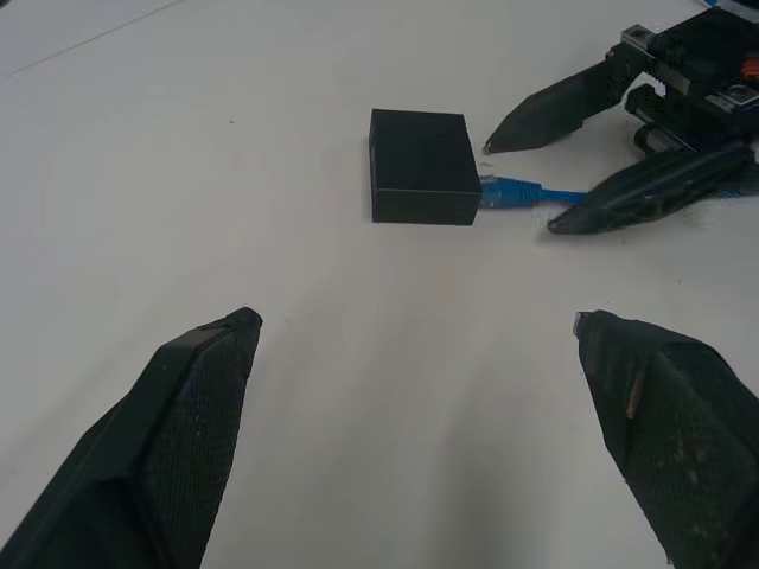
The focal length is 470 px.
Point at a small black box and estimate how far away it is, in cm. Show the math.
Position in the image: (425, 180)
Edge pixels: (371, 165), (476, 169)
Apparent span = √((476 − 371)² + (169 − 165)²) = 105 px
True span ≈ 4.3 cm
Depth = focal length × true span ÷ apparent span = 470 × 4.3 ÷ 105 = 19.2 cm
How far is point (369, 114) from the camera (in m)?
0.237
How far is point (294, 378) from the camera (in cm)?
15.2
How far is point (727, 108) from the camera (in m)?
0.173
